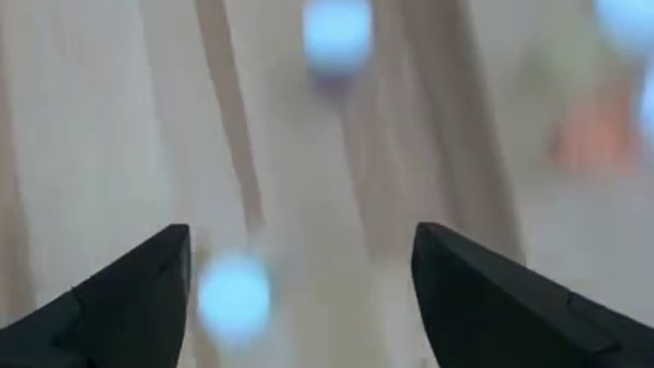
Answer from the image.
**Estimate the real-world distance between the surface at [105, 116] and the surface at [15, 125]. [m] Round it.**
0.05 m

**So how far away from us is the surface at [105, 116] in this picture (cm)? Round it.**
26 cm

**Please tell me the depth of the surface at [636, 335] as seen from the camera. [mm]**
70 mm

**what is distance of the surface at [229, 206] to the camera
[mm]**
255 mm

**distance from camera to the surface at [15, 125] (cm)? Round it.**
26 cm

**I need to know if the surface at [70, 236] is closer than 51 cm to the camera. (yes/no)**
Yes

